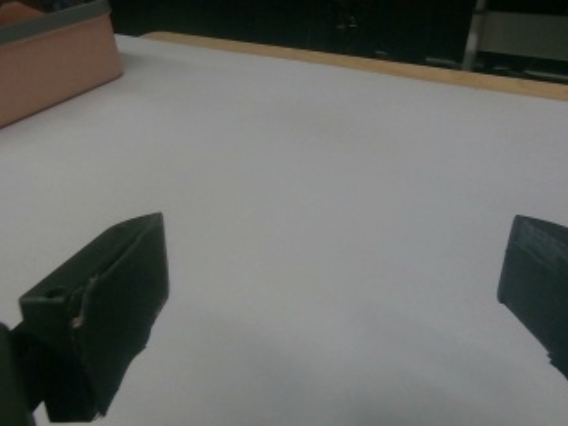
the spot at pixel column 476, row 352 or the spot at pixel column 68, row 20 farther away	the spot at pixel column 68, row 20
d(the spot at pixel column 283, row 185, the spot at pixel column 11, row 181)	22.7 centimetres
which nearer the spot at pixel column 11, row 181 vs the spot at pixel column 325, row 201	the spot at pixel column 325, row 201
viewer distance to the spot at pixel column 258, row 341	19.1 centimetres
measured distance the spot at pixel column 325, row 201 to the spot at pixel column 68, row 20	35.6 centimetres
